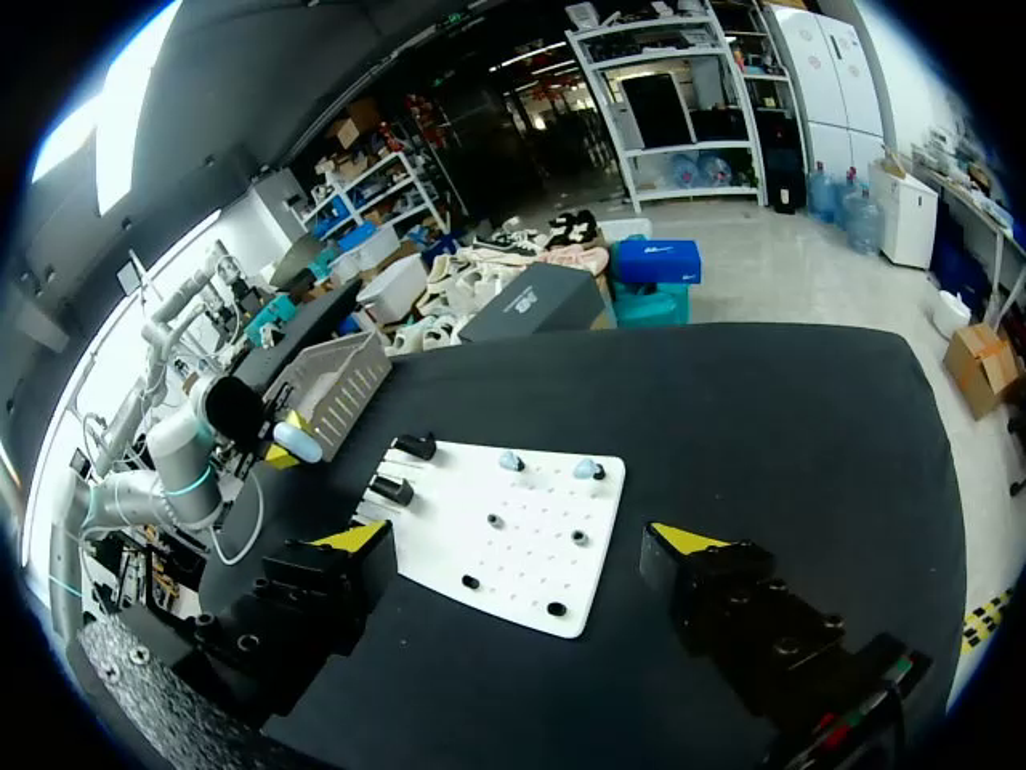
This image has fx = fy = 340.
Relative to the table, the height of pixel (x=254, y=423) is 0.160 metres.
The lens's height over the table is 0.265 metres.
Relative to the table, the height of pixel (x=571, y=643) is 0.000 metres.
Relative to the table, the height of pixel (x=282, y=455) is 0.137 metres.
